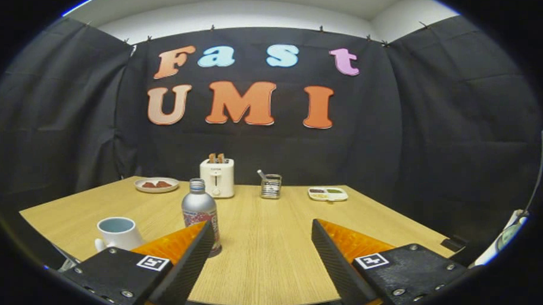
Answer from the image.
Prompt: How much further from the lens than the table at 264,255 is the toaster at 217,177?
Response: 36.3 cm

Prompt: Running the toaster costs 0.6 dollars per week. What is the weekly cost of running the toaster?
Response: 0.6 dollars

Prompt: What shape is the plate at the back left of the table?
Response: The plate is round.

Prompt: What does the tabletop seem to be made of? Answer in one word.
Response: Wood

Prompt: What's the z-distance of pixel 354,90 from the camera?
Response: 96.4 cm

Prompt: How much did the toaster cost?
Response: Can't tell from the photo.

